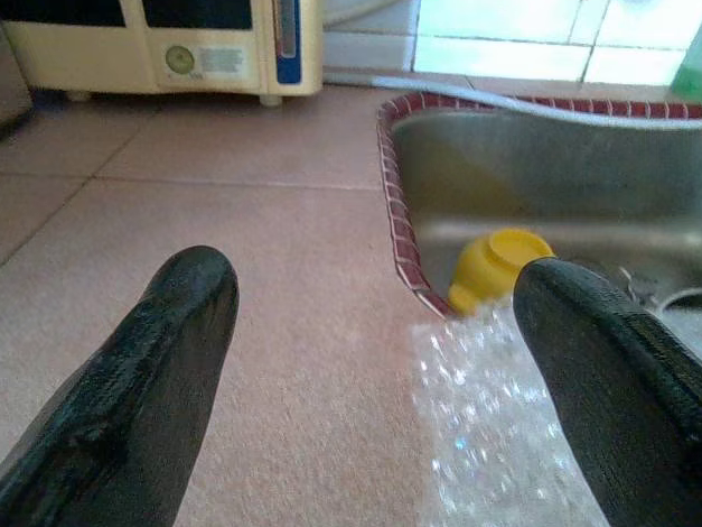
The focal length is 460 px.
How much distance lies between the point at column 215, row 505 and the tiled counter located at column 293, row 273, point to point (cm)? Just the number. 11.0
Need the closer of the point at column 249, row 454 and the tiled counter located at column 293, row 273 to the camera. point at column 249, row 454
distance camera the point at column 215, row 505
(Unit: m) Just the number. 0.135
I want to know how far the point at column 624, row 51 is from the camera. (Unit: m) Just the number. 0.489
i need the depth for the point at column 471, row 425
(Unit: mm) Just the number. 124
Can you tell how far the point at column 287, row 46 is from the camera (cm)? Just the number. 32.5
